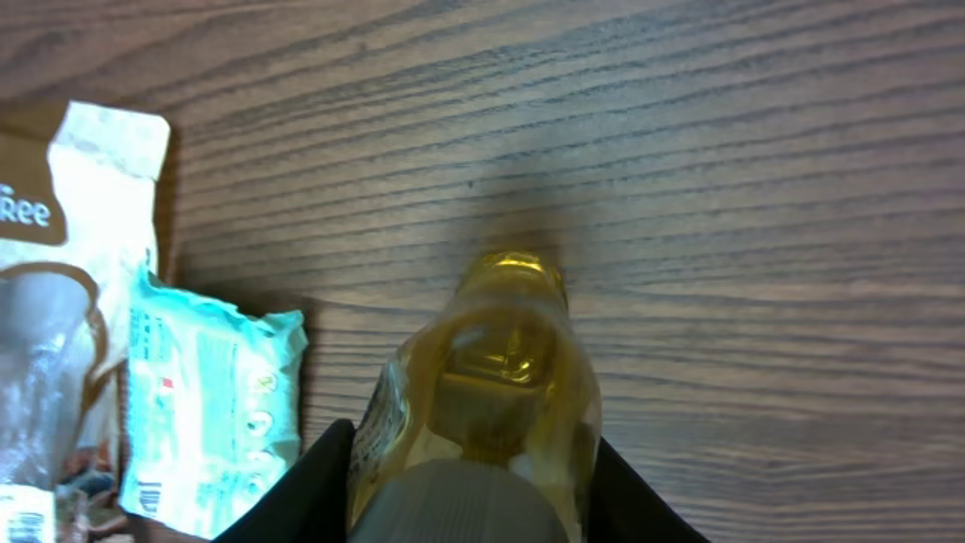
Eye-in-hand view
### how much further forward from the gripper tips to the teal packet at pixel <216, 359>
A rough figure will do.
Approximately 8 centimeters.

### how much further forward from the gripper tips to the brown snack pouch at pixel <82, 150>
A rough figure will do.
Approximately 13 centimeters.

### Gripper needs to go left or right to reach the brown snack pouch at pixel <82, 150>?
Pretty sure it's left.

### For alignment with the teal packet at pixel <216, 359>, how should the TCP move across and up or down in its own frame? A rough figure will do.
It's 10 centimeters left and 4 centimeters down.

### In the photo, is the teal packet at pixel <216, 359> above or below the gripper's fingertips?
The teal packet at pixel <216, 359> appears above the gripper's fingertips in the photo.

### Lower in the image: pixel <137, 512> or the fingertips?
Pixel <137, 512> is lower in the image.

